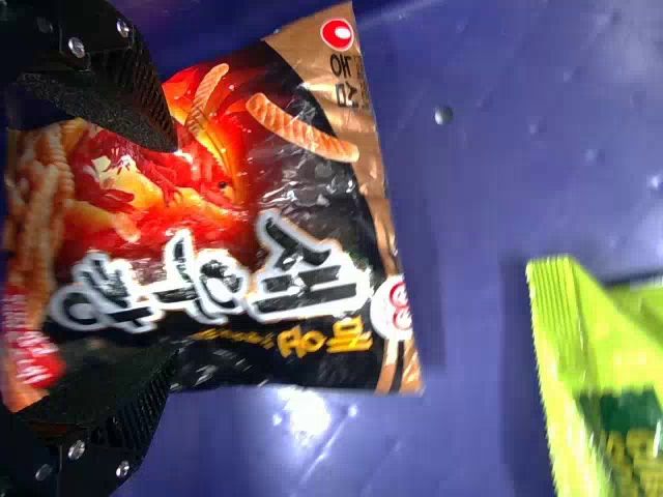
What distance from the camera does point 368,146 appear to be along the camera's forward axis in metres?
0.165

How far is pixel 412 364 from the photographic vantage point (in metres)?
0.164

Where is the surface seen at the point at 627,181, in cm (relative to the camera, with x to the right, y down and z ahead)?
(11.8, -2.6, 16.4)

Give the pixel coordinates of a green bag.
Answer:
(610,384)

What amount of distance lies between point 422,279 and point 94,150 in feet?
0.524

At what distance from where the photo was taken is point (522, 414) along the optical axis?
16.8 cm

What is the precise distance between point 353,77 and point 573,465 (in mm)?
166

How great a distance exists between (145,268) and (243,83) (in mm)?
89

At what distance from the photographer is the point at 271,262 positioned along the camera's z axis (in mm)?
166

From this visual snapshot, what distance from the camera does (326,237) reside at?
6.37 inches

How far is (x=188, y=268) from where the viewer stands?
0.172 m

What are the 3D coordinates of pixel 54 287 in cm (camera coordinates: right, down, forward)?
(-12.7, 1.9, 18.3)

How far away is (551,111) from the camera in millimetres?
172

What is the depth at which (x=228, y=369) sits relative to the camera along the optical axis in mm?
185

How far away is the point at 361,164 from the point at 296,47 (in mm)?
57
